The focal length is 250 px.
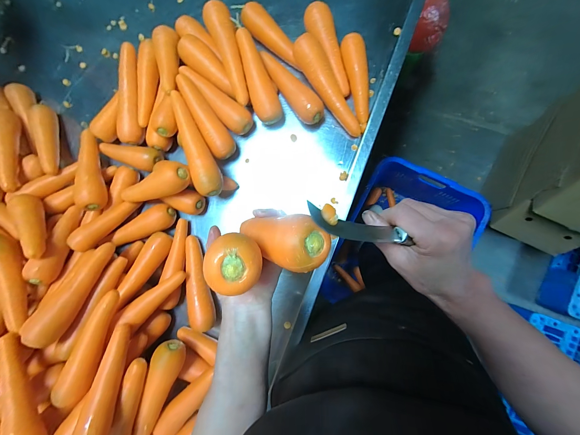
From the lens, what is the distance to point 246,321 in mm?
274

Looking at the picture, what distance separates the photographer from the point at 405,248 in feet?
0.797

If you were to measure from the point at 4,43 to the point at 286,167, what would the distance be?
2.948 feet

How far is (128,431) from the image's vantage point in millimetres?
418

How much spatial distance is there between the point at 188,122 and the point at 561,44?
6.684 ft

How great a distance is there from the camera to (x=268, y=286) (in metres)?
0.287

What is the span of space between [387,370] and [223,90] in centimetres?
56.5

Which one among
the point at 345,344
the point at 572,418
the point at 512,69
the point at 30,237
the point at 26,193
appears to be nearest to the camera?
the point at 572,418

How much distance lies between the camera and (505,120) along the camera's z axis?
1278 millimetres

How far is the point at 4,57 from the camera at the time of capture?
69.9cm

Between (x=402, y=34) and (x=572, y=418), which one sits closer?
(x=572, y=418)

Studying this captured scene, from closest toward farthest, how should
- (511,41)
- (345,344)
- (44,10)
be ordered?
(345,344) → (44,10) → (511,41)

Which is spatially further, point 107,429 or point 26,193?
point 26,193

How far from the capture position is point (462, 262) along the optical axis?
0.759 feet

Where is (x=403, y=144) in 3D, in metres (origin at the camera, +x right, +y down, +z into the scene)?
(0.567, -0.364, 1.255)

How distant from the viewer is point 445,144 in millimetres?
1226

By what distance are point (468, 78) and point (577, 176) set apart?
1015 mm

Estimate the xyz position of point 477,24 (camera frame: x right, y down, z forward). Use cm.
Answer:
(107.1, -110.1, 143.6)

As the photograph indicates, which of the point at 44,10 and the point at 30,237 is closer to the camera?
the point at 30,237

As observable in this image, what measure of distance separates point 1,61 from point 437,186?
1.469 meters

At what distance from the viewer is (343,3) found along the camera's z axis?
1.819 feet

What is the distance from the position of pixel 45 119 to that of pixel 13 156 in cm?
11.0

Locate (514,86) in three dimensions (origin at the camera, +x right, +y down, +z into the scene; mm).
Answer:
(1146, -668, 1282)
